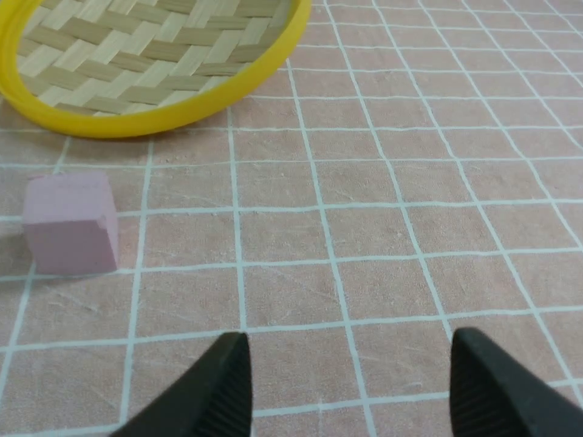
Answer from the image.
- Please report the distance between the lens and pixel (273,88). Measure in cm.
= 40.4
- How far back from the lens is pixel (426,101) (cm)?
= 40.4
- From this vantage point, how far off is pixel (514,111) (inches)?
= 15.8
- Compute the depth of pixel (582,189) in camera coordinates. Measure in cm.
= 34.0
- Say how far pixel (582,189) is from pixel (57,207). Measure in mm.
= 300
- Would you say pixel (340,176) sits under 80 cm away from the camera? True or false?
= true
